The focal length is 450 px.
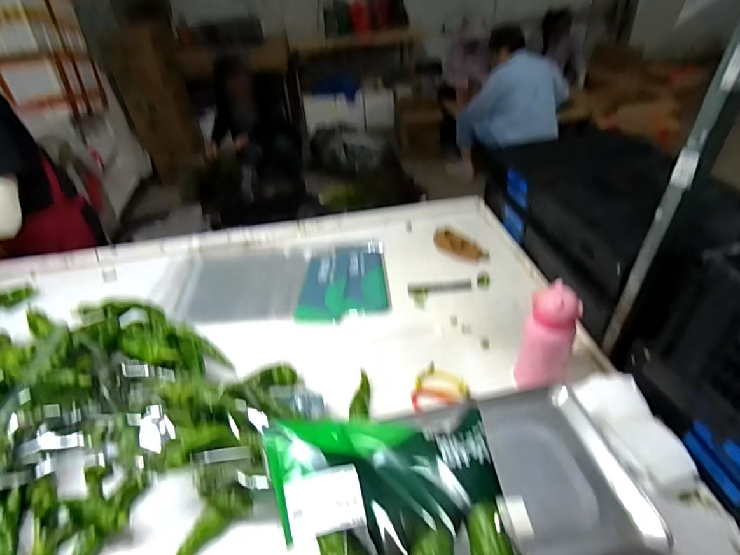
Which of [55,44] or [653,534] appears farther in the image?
[55,44]

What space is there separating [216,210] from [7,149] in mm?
1416

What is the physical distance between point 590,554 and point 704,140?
20.19 inches

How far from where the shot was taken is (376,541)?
33.0 centimetres

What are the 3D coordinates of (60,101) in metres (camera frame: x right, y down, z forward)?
(-1.446, -0.821, 2.122)

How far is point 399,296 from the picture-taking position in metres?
0.99

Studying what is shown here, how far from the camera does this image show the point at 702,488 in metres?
0.62

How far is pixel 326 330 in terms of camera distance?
928 millimetres

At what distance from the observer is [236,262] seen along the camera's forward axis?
1140 millimetres

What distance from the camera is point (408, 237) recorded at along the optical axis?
1173 millimetres

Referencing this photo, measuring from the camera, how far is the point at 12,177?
1.03 meters

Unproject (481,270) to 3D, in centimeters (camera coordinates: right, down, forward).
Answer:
(25.6, -1.7, 103.8)

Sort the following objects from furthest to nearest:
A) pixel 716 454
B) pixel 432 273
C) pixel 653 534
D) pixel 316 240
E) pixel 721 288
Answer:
1. pixel 316 240
2. pixel 432 273
3. pixel 716 454
4. pixel 721 288
5. pixel 653 534

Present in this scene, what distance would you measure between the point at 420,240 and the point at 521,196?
10.32 inches

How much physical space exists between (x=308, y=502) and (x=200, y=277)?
853 millimetres

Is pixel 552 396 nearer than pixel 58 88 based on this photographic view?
Yes

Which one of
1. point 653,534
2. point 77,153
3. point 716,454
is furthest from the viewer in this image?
point 77,153

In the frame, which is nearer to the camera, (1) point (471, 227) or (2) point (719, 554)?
(2) point (719, 554)

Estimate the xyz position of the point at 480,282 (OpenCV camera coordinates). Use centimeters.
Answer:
(24.2, 1.0, 99.4)

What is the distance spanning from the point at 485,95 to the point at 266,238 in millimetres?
1860

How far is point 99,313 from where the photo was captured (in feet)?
2.94

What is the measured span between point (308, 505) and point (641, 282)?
611 mm

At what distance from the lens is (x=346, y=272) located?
1.07m
